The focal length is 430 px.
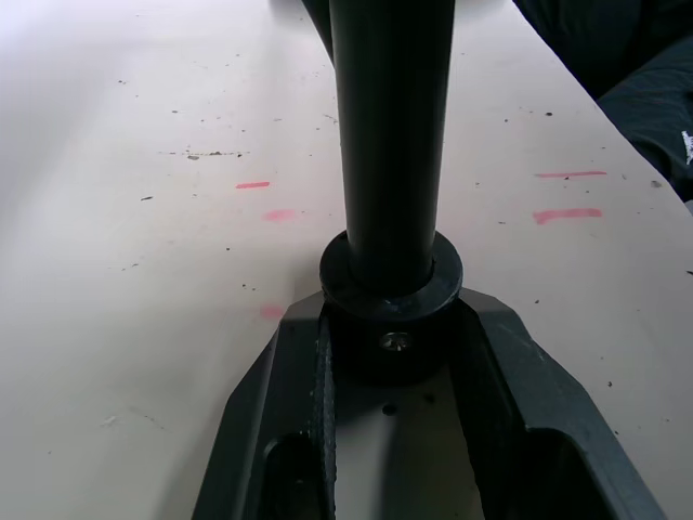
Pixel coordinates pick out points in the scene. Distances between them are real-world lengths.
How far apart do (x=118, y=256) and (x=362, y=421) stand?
0.085 m

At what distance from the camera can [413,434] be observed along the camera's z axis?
8.7 centimetres

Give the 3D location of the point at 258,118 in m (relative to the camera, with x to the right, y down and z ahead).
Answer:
(-0.036, -0.058, 0.175)

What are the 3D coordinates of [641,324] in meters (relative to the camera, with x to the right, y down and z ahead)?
(0.071, 0.015, 0.101)

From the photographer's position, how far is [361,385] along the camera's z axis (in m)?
0.093

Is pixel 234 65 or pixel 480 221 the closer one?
pixel 480 221

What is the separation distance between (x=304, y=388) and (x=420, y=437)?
0.035 meters

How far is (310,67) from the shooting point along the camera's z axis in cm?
20.6

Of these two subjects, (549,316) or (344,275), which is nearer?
(344,275)

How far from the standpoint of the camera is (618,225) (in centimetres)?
12.6

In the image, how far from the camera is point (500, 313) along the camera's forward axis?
7.5 cm

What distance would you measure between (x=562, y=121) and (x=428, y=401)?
135 millimetres

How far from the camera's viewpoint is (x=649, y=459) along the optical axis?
0.264 ft

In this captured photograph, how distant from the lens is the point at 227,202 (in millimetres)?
139

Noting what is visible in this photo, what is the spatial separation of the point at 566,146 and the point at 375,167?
0.408 feet

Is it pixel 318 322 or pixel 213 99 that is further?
pixel 213 99

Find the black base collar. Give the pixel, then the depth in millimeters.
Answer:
(390, 298), 78 millimeters

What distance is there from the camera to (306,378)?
65 millimetres
